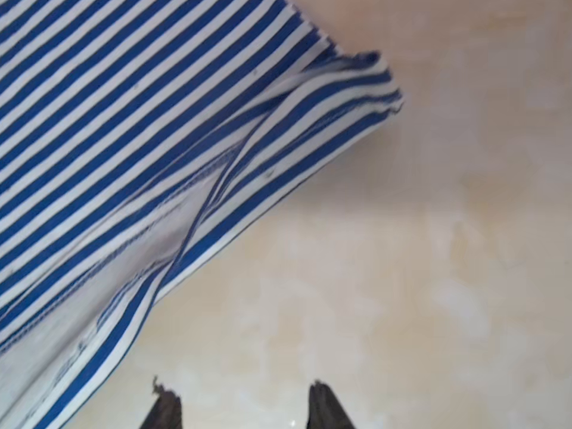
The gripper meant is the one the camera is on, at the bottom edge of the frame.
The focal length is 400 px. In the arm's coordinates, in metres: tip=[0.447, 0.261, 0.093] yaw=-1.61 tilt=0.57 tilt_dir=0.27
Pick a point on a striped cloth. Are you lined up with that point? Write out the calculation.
Striped cloth: pixel (11, 91)
Spot straight below the gripper: (274, 321)
Gap right in the picture ≈ -0.124 m
Gap up in the picture ≈ 0.097 m
Picture right, in the arm's axes = (cos(yaw), sin(yaw)) = (cos(-1.61), sin(-1.61)) = (-0.039, -0.999)
Picture up, in the arm's axes = (-sin(yaw), cos(yaw)) = (0.999, -0.039)
Move = gap right × picture right + gap up × picture up = -0.124 × (-0.039, -0.999) + 0.097 × (0.999, -0.039) = (0.102, 0.120) m
Target = tip + move = (0.447, 0.261) + (0.102, 0.120) = (0.549, 0.381) m
Length of the move = √(0.102² + 0.120²) = 0.157 m
Lined up (within 0.02 m)? 0.157 ≥ 0.02, so no
